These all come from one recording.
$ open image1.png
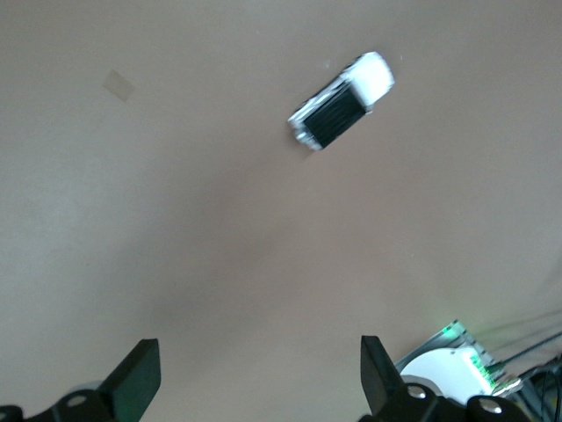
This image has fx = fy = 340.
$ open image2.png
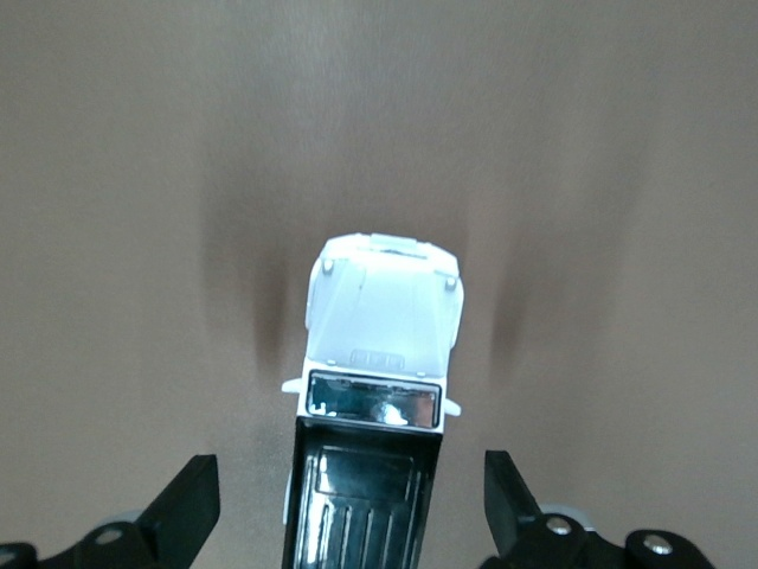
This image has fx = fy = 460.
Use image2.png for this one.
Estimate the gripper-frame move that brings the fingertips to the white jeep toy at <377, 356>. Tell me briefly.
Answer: 0.009 metres to the right, 0.045 metres up and 0.024 metres back.
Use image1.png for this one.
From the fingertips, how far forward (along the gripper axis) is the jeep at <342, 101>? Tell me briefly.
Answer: Close to 0.251 metres.
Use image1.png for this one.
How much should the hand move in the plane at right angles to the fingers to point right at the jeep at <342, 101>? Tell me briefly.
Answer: Roughly 0.079 metres to the right and 0.174 metres up.
